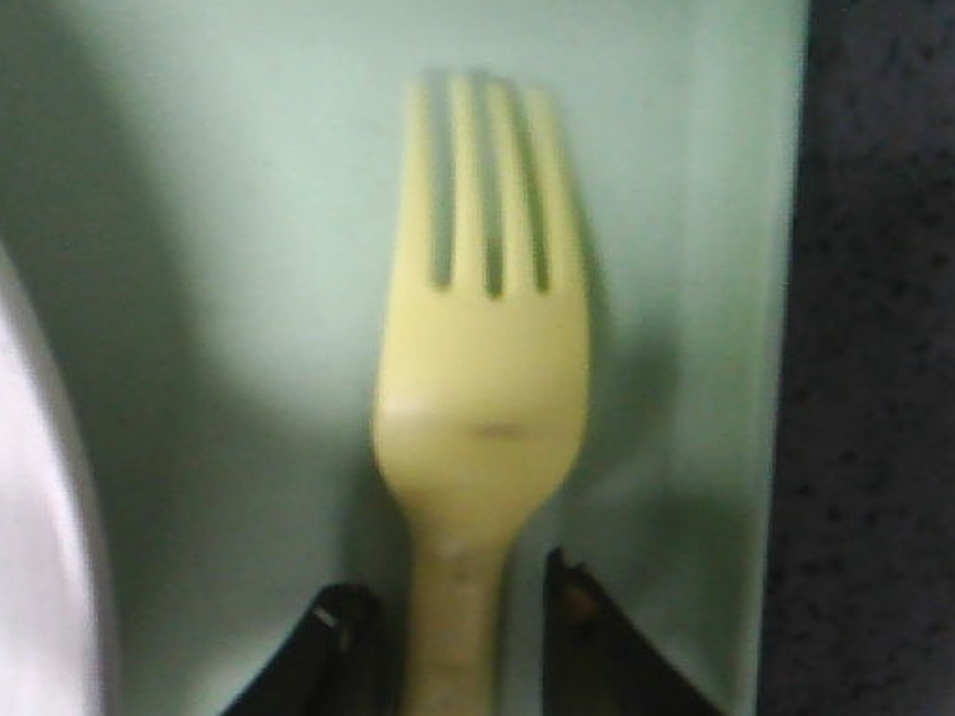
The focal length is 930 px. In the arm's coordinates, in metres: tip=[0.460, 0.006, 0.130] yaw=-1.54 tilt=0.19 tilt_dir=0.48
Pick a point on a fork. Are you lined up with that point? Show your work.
Fork: pixel (481, 389)
Where the gripper would land: (464, 651)
Gap right in the picture ≈ 0.003 m
Gap up in the picture ≈ 0.034 m
Picture right, in the arm's axes = (cos(yaw), sin(yaw)) = (cos(-1.54), sin(-1.54)) = (0.031, -1.000)
Picture up, in the arm's axes = (-sin(yaw), cos(yaw)) = (1.000, 0.031)
Move = gap right × picture right + gap up × picture up = 0.003 × (0.031, -1.000) + 0.034 × (1.000, 0.031) = (0.034, -0.002) m
Target = tip + move = (0.460, 0.006) + (0.034, -0.002) = (0.494, 0.004) m
Distance to move = √(0.034² + (-0.002)²) = 0.034 m
Lined up (within 0.02 m)? 0.034 ≥ 0.02, so no
